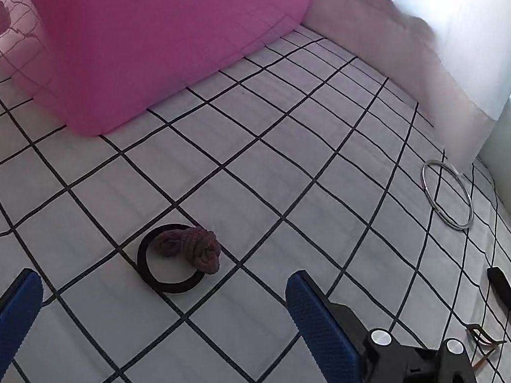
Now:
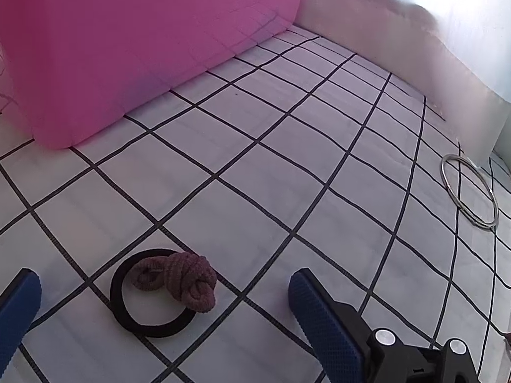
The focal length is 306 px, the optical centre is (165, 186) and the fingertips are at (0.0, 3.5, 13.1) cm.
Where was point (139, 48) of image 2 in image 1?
[165, 53]
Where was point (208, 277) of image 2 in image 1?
[215, 247]
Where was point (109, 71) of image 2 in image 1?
[139, 73]
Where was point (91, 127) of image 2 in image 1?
[119, 118]
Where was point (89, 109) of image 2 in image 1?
[119, 104]
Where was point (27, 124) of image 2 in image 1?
[65, 114]
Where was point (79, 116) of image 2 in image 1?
[111, 109]
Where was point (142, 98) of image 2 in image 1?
[163, 94]
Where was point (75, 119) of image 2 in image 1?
[107, 112]
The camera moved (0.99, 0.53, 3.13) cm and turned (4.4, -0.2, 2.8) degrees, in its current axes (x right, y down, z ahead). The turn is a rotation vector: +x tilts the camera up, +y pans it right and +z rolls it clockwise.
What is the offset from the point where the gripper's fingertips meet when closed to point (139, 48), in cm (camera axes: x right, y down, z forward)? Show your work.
Match in image 1: (165, 53)
Lens distortion: noticeable, but triangulation still works here
Without the rotation = (165, 53) rotated by (-4.4, 0.2, -2.8) degrees = (160, 80)
Disparity in y = 80 − 48 = 32 px
Pixels from centre = 80 − 186 = -106 px
Depth = (focal length × move down − pixels from centre × move ahead) ÷ disparity = (306 × 0.53 − (-106) × 3.13) ÷ 32 = (162.18 − (-331.78)) ÷ 32 = 493.96 ÷ 32 = 15.4 cm
Right of the camera ≈ -1.4 cm
Down from the camera ≈ -7.5 cm
Offset = (right, down, depth) − fingertips = (-1.4, -7.5, 15.4) − (0.0, 3.5, 13.1) = (-1.4, -11.0, 2.3) cm
Is that point where the fingertips would close? no
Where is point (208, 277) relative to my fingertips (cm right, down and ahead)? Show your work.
Match in image 1: (215, 247)
Lens distortion: small
Without the rotation = (215, 247) rotated by (-4.4, 0.2, -2.8) degrees = (221, 269)
Disparity in x = 221 − 208 = 13 px
Pixels from centre = 221 − 165 = 56 px
Depth = (focal length × move right − pixels from centre × move ahead) ÷ disparity = (306 × 0.99 − 56 × 3.13) ÷ 13 = (302.94 − 175.28) ÷ 13 = 127.66 ÷ 13 = 9.8 cm
Right of the camera = (x − centre x) × depth ÷ focal length = (208 − 165) × 9.8 ÷ 306 = 1.4 cm
Down from the camera = (y − centre y) × depth ÷ focal length = (277 − 186) × 9.8 ÷ 306 = 2.9 cm
Offset = (right, down, depth) − fingertips = (1.4, 2.9, 9.8) − (0.0, 3.5, 13.1) = (1.4, -0.6, -3.3) cm
Is that point where the fingertips would close? maybe
